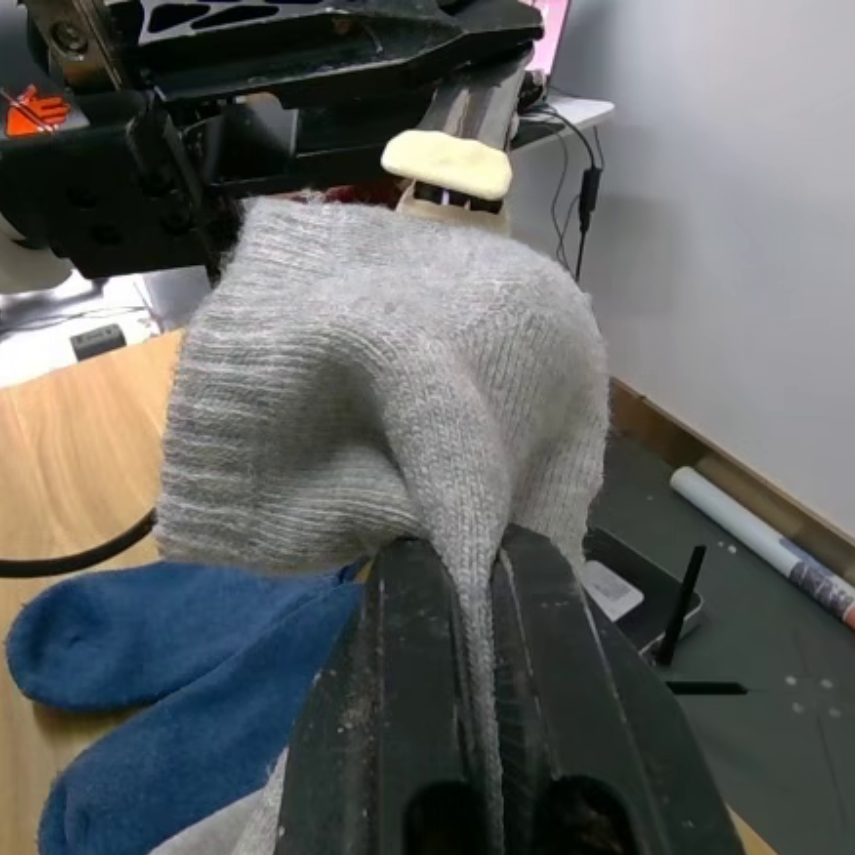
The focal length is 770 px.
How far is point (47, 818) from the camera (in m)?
0.30
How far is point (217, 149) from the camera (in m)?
0.16
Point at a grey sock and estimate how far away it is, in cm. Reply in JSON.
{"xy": [389, 375], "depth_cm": 9.3}
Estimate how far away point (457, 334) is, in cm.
9.8
